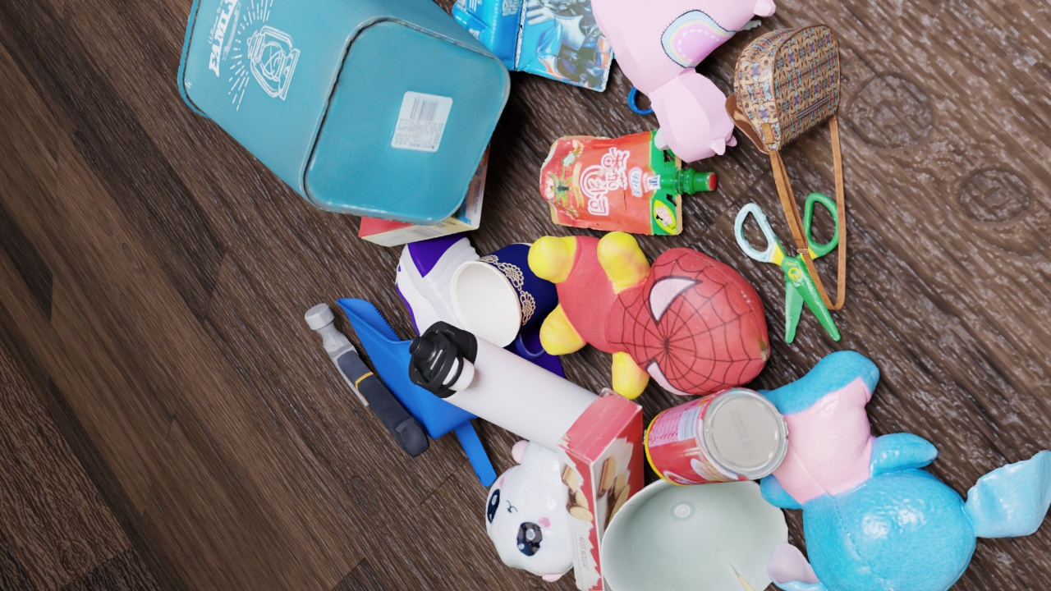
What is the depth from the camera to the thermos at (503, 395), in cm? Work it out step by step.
Edge pixels: (411, 344), (574, 423)
Actual span across the view ≈ 16.5 cm
Span in the image = √((574 - 411)² + (423 - 344)²) = 181 px
Focal length ≈ 750 px
Depth = focal length × actual span / span in the image = 750 × 16.5 / 181 = 68.4 cm
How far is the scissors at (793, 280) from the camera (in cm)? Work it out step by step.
Edge pixels: (745, 204), (839, 340)
Actual span across the view ≈ 12.8 cm
Span in the image = √((839 - 745)² + (340 - 204)²) = 165 px
Depth = focal length × actual span / span in the image = 750 × 12.8 / 165 = 58.2 cm
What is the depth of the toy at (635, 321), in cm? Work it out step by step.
Edge pixels: (541, 326), (767, 326)
Actual span across the view ≈ 18.9 cm
Span in the image = 767 - 541 = 226 px
Depth = focal length × actual span / span in the image = 750 × 18.9 / 226 = 62.7 cm
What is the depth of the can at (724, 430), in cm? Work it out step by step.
Edge pixels: (644, 443), (788, 432)
Actual span across the view ≈ 11.2 cm
Span in the image = √((788 - 644)² + (443 - 432)²) = 144 px
Depth = focal length × actual span / span in the image = 750 × 11.2 / 144 = 58.3 cm
